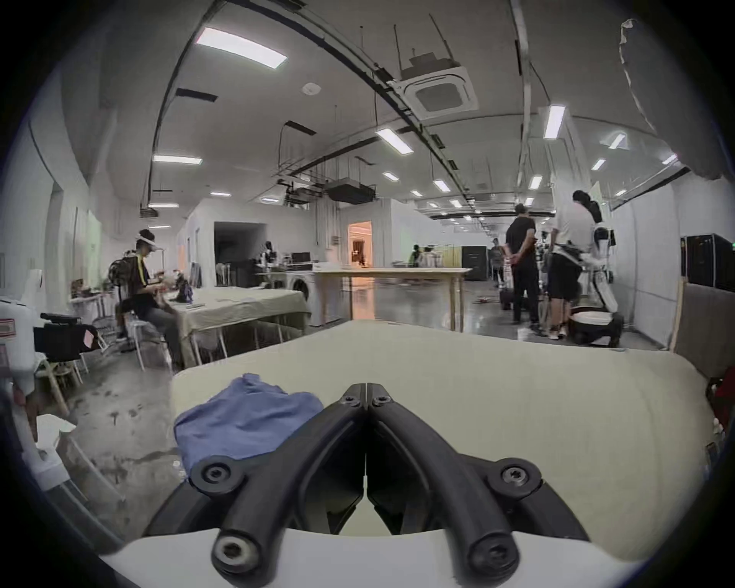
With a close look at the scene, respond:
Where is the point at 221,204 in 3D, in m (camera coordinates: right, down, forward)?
(-4.563, -2.812, 5.417)

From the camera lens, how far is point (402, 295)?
584.7cm

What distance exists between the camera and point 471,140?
5.283 metres

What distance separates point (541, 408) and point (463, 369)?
313mm

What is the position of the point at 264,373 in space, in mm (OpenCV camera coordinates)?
(-373, 285, 700)

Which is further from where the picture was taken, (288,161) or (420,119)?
(288,161)

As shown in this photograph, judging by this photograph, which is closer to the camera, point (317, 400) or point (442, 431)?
point (442, 431)

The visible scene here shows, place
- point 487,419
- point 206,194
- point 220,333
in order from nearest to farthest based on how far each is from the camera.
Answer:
point 487,419, point 220,333, point 206,194

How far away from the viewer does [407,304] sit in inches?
177.75

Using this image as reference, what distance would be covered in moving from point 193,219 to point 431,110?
23.323 ft

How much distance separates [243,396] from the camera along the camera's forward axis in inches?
18.64

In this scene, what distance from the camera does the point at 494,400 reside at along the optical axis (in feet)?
1.563

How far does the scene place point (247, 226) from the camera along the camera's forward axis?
6208 millimetres

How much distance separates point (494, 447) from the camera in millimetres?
319

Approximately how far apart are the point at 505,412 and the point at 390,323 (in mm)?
935

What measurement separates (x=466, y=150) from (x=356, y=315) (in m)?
6.726

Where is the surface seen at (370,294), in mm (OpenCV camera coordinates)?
(87, -4, 6072)

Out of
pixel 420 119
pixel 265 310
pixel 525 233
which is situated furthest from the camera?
pixel 420 119

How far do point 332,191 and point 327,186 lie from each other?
8.64 inches

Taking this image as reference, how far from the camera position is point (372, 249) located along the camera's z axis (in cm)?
770.9

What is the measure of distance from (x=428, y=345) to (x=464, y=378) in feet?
1.043

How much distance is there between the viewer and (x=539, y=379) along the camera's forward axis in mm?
520

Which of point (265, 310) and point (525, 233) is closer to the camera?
point (265, 310)
